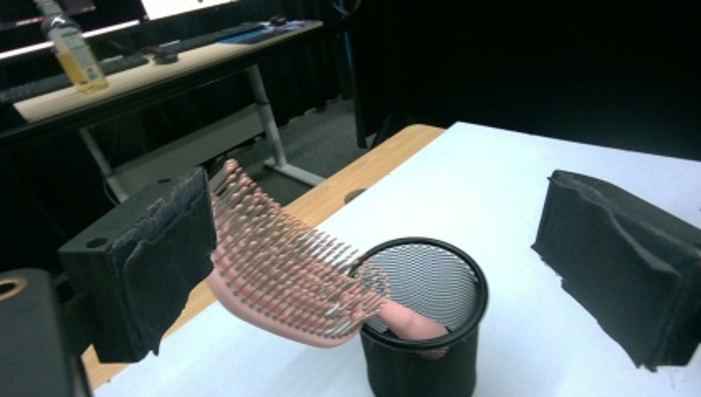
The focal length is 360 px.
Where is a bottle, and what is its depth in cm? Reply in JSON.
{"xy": [81, 66], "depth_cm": 96.1}
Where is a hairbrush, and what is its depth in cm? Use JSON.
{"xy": [290, 280], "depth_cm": 17.3}
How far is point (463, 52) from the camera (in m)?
1.239
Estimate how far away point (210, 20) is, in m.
1.645
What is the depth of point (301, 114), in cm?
252.6
